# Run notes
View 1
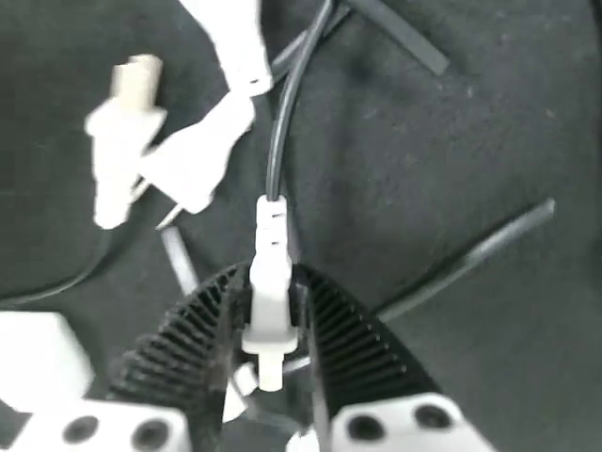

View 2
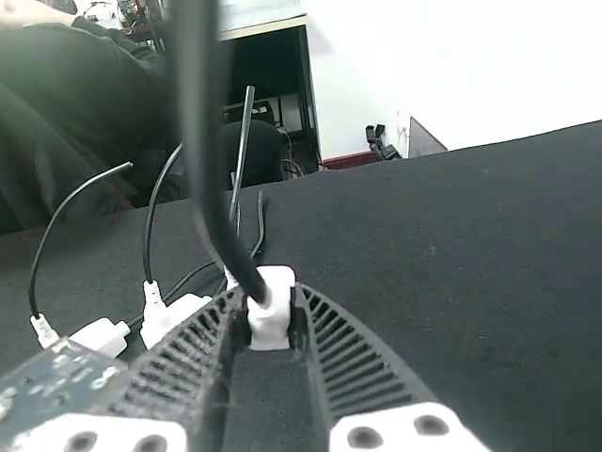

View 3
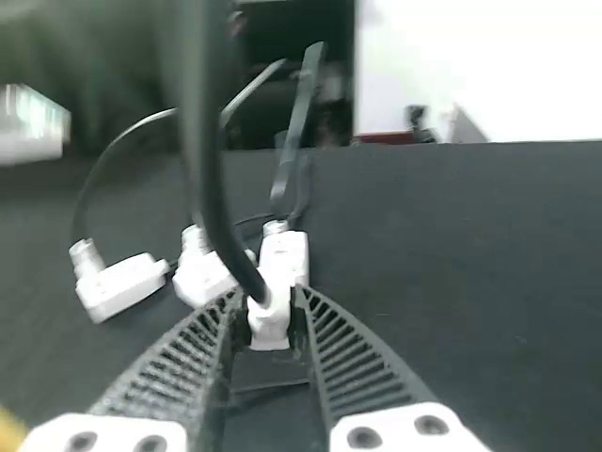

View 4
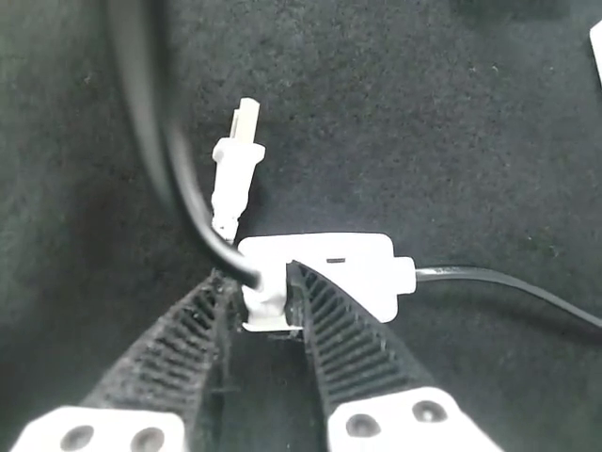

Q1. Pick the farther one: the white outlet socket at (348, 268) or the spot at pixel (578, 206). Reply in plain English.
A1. The spot at pixel (578, 206), by depth.

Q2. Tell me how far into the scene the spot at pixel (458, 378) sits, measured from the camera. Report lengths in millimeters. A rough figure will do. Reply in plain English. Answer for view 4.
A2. It's about 150 mm away.

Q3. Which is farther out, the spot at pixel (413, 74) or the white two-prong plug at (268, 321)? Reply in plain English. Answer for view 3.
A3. the spot at pixel (413, 74)

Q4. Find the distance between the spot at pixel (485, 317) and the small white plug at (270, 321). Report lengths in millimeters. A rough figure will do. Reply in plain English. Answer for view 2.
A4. The distance is about 203 mm.

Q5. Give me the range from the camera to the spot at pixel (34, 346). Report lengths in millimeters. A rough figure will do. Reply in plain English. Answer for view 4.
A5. Around 143 mm.

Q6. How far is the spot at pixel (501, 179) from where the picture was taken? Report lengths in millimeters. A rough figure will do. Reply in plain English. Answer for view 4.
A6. That's 158 mm.

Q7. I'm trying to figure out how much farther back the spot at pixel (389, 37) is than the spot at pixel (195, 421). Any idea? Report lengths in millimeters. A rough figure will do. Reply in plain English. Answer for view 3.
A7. About 1168 mm.

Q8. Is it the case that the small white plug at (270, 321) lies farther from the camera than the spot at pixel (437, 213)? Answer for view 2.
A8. No

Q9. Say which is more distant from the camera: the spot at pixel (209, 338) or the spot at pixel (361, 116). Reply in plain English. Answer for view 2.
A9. The spot at pixel (361, 116), by depth.

